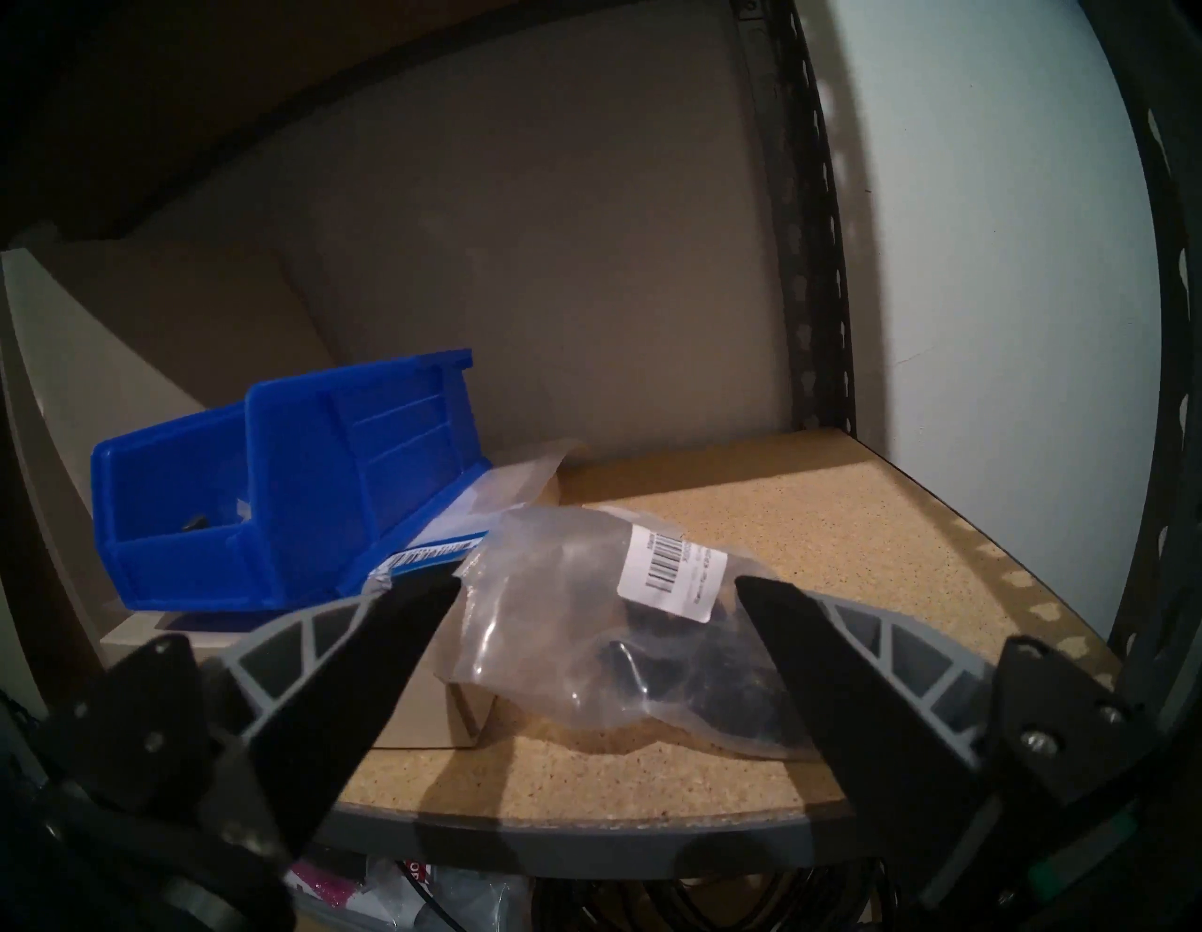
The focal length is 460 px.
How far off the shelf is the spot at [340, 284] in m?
~0.202 m

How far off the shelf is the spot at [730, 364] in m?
~0.062 m

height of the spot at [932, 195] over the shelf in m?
~0.174 m

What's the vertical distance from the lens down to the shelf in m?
~0.121 m

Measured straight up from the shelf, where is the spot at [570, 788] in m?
~0.000 m

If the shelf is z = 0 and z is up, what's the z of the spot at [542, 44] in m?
~0.340 m

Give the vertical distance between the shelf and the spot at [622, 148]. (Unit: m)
~0.245 m

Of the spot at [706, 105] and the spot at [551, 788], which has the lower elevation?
The spot at [551, 788]

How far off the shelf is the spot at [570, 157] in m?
~0.247 m

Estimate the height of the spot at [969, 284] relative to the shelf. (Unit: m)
~0.098 m

